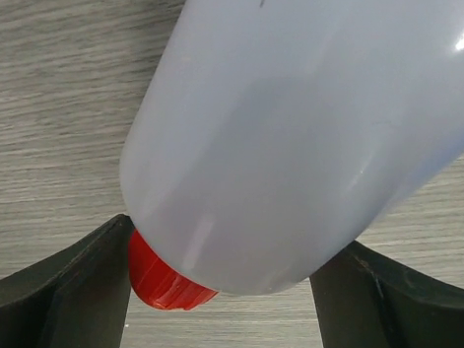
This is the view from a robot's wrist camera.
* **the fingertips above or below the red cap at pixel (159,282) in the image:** Above.
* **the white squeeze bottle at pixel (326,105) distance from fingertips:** 9.0 centimeters.
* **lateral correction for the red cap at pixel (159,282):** Left.
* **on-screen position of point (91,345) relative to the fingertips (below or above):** Below.
